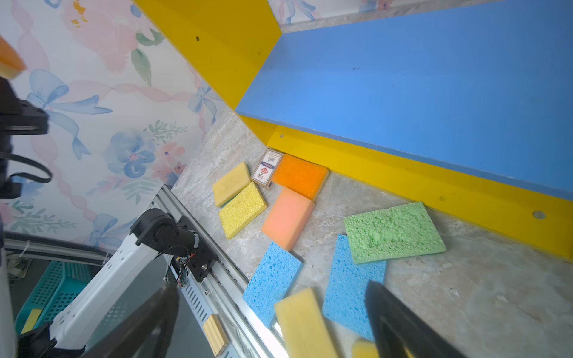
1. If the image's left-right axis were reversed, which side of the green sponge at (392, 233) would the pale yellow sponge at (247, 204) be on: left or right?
right
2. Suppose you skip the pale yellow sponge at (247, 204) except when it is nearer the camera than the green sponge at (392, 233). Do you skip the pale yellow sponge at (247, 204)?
yes
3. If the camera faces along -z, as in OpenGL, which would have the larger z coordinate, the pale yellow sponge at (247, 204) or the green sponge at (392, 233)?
the green sponge
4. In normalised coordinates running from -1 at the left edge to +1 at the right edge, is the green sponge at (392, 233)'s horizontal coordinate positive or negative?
positive
